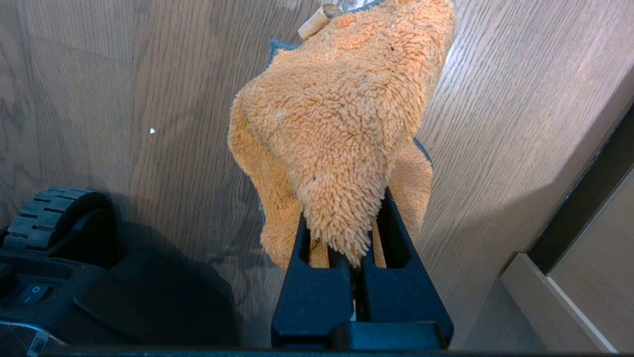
Depth of the spot at (150, 95) from the viewer? 42 cm
Quick one: depth of the spot at (627, 227)? 36 cm
Check which of the spot at (238, 37) and the spot at (137, 246) is farther from the camera. the spot at (137, 246)
What's the depth to the spot at (615, 61)? 39 cm
